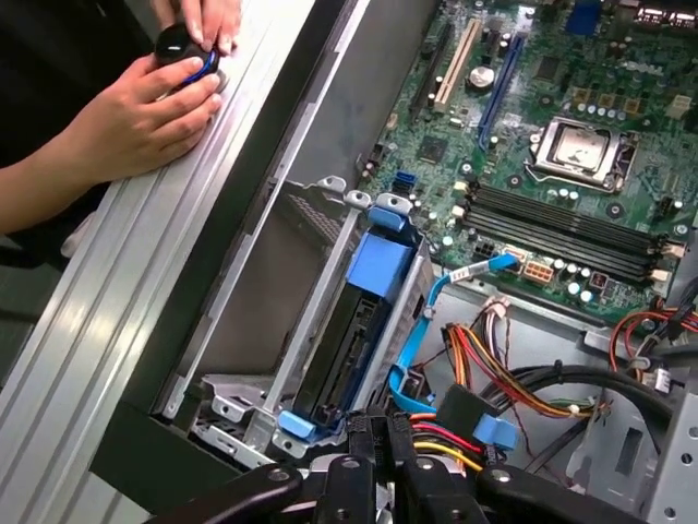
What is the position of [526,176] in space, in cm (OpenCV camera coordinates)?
(14.2, -7.3, 34.4)

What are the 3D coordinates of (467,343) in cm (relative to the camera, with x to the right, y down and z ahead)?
(7.7, 4.9, 27.9)

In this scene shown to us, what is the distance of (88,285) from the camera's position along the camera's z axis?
1.463 ft

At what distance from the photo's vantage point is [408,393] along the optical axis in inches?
11.85

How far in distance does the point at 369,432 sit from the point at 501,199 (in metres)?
0.250

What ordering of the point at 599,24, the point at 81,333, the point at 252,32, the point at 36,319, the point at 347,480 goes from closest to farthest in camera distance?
1. the point at 347,480
2. the point at 599,24
3. the point at 81,333
4. the point at 252,32
5. the point at 36,319

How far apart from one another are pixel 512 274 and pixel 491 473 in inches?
9.47

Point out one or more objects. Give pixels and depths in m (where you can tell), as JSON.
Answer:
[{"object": "disk", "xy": [347, 347], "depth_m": 0.207}, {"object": "blue data cable", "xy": [419, 328]}]

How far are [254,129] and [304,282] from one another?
154 millimetres

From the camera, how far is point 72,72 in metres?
0.592

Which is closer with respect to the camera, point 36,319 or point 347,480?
point 347,480

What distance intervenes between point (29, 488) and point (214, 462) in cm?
35.4

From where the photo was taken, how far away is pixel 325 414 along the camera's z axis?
0.662 ft

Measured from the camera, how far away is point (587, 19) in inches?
13.99

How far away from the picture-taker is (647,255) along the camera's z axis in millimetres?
304

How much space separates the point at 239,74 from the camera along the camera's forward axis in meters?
0.461

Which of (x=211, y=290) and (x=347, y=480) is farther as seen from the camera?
(x=211, y=290)

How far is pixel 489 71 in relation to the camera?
367 mm
